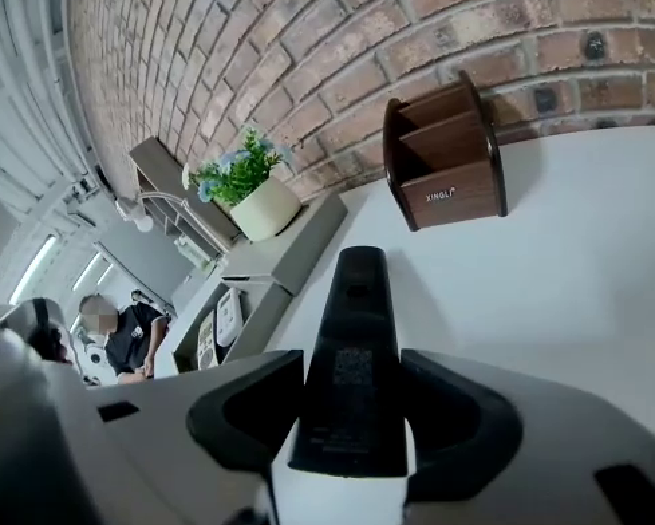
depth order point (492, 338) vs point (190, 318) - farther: point (190, 318)
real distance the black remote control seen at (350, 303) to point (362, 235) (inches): 6.8
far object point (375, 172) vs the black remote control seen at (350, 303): point (375, 172)
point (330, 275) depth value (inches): 10.1
